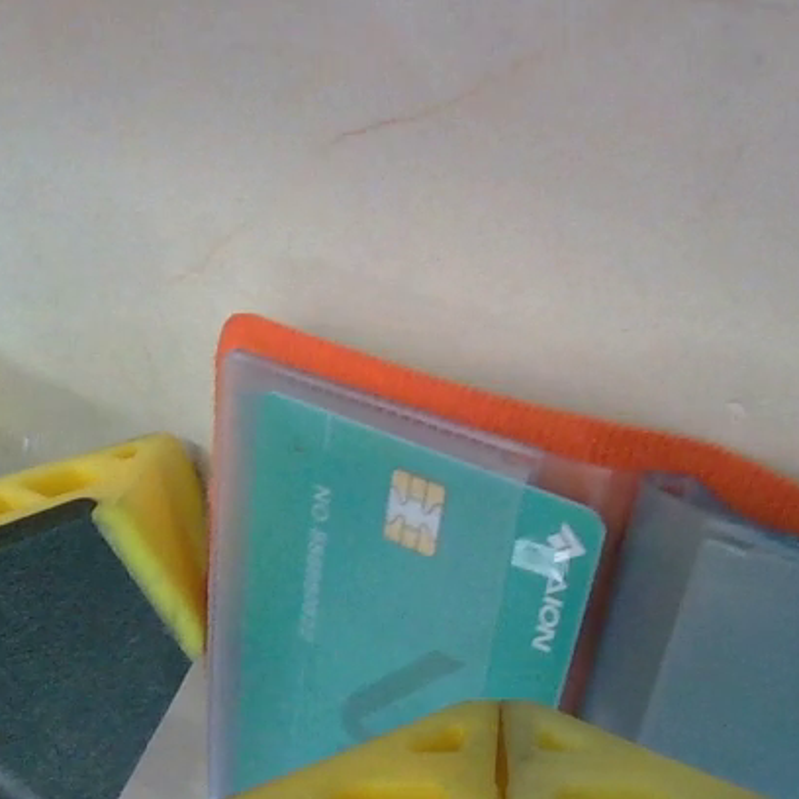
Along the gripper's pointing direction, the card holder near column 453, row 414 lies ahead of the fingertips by 3.2 centimetres.
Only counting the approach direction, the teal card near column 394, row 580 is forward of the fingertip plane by 2.3 centimetres.
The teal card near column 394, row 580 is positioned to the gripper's left.
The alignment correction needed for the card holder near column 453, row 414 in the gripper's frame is 0.7 centimetres left and 2.9 centimetres up.
